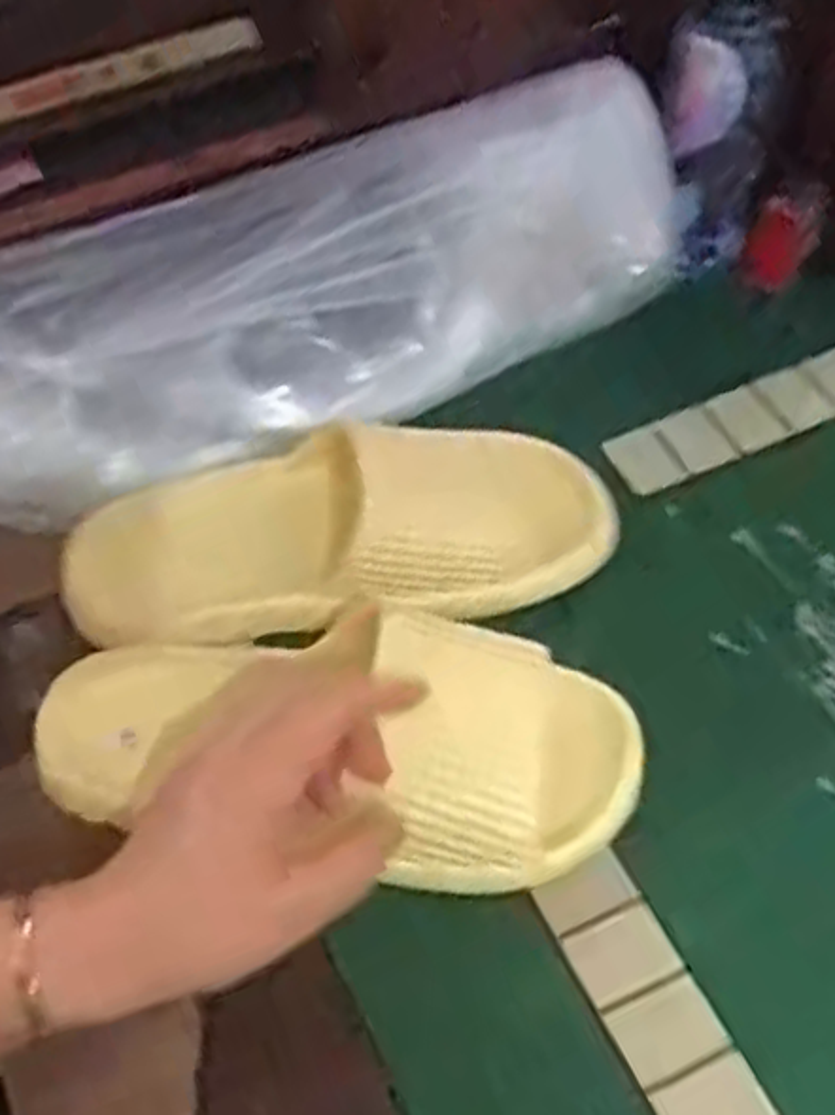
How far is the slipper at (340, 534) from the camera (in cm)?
57.0
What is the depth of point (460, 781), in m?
0.466
